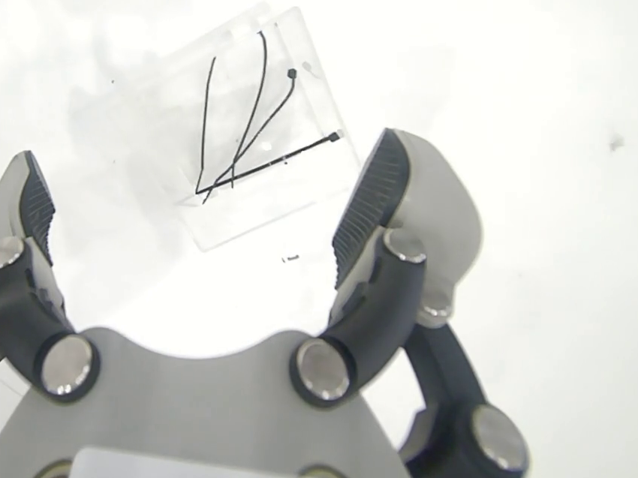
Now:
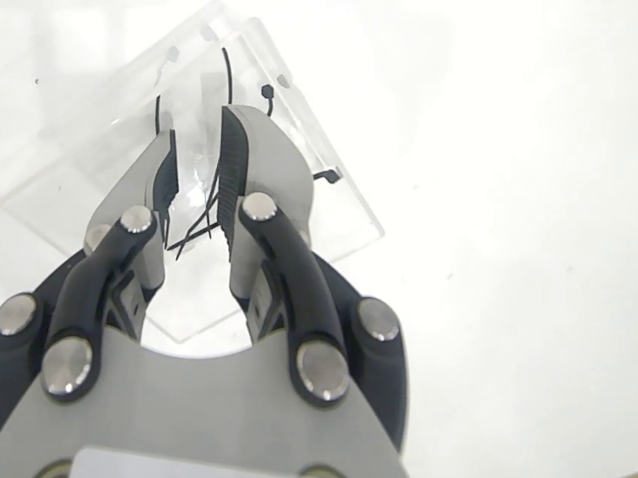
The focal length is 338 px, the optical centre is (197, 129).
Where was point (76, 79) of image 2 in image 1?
[152, 52]
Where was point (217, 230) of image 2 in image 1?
[238, 183]
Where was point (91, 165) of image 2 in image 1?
[152, 121]
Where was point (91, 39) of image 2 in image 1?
[167, 23]
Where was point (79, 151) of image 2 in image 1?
[145, 109]
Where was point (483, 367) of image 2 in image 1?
hidden
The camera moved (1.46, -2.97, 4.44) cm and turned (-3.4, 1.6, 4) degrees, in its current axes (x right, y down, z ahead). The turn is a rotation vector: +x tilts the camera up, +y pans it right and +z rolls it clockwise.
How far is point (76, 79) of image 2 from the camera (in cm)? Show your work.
In image 1: (152, 52)
Lens distortion: small
Without the rotation = (152, 52) rotated by (3.4, -1.6, -4) degrees = (136, 34)
Parallax in x = 136 - 76 = 60 px
Pixels from centre = 136 - 197 = -61 px
Depth = (focal length × move right - pixels from centre × move ahead) / parallax = (338 × 1.46 - (-61) × 4.44) / 60 = (493.48 - (-270.84)) / 60 = 764.32 / 60 = 12.7 cm
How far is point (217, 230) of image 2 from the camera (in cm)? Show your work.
In image 1: (238, 183)
Lens distortion: small
Without the rotation = (238, 183) rotated by (3.4, -1.6, -4) degrees = (231, 160)
Parallax in y = 160 - 230 = -70 px
Pixels from centre = 160 - 129 = 31 px
Depth = (focal length × move down - pixels from centre × move ahead) / parallax = (338 × (-2.97) - 31 × 4.44) / (-70) = (-1003.86 - 137.64) / (-70) = -1141.5 / (-70) = 16.3 cm
